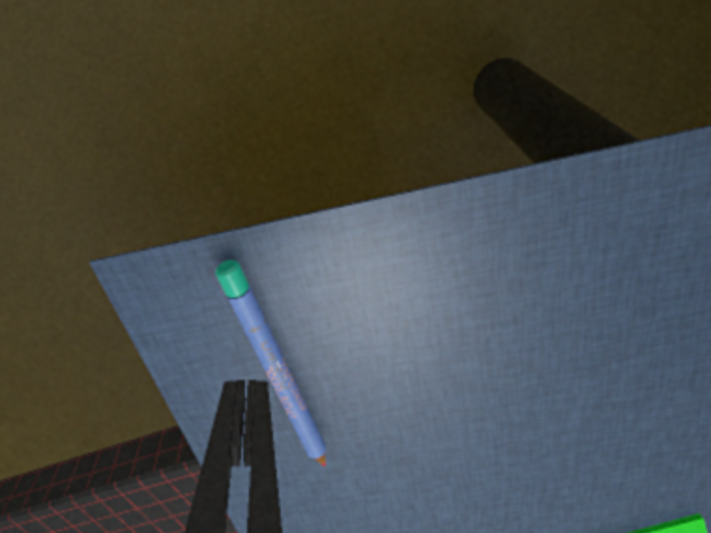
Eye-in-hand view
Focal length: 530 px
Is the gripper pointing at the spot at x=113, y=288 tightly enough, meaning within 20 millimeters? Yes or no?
no

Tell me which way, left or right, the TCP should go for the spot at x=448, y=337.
The answer is right.

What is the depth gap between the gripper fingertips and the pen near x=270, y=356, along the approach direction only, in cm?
Still 3.6 centimeters.

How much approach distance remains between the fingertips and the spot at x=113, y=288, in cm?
Roughly 4.5 centimeters ahead of the tips.

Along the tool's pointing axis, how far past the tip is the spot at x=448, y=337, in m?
0.043 meters from the fingertips.

